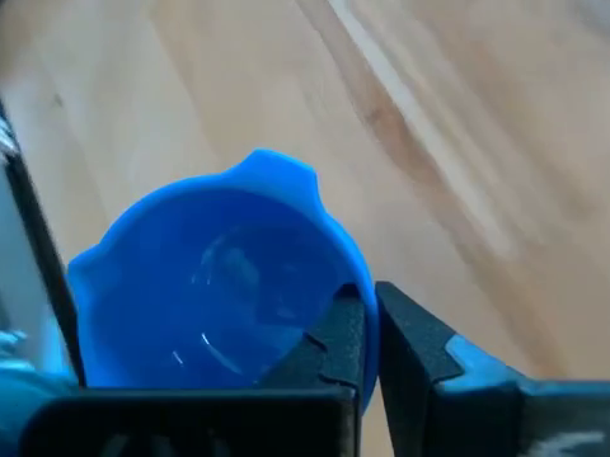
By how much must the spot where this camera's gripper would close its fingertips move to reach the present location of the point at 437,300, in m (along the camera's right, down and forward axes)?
(0.039, 0.011, 0.062)

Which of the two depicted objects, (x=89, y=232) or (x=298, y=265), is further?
(x=89, y=232)

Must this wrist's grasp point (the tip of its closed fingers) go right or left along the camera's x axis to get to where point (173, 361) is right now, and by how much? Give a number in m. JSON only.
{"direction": "left", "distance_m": 0.057}

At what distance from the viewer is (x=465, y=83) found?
168mm

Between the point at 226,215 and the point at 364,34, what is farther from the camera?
the point at 364,34

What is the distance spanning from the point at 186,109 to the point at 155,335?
0.151 m

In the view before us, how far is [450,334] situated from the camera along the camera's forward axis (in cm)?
7.3

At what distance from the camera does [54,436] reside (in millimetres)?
36

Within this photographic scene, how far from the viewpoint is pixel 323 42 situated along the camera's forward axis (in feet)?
0.654

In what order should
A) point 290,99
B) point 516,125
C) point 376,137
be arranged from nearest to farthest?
point 516,125, point 376,137, point 290,99

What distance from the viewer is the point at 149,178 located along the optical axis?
0.247 metres

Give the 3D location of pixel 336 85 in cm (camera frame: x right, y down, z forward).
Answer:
(1.5, -6.8, 19.5)

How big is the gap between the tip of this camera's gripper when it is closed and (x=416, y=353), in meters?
0.042

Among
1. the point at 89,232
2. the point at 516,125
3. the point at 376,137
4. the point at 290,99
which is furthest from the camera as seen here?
the point at 89,232

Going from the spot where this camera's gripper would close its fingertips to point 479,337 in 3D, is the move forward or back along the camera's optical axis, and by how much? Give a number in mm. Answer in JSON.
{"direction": "forward", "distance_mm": 54}

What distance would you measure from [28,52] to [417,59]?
0.924 feet

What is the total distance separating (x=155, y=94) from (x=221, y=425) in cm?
24.7

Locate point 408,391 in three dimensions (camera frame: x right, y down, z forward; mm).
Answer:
(18, 28, 70)

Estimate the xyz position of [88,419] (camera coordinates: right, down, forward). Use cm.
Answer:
(-1.8, 1.6, 3.5)

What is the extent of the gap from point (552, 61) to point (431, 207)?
0.240ft

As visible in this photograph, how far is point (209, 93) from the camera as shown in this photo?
0.753 ft

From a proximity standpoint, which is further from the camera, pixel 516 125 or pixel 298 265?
pixel 516 125

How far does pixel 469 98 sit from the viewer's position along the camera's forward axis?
16.8 centimetres

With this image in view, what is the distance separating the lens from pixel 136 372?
4.66 inches

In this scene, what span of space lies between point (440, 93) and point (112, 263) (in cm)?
14.2

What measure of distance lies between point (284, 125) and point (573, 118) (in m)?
0.127

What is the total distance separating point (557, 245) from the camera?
15.1 centimetres
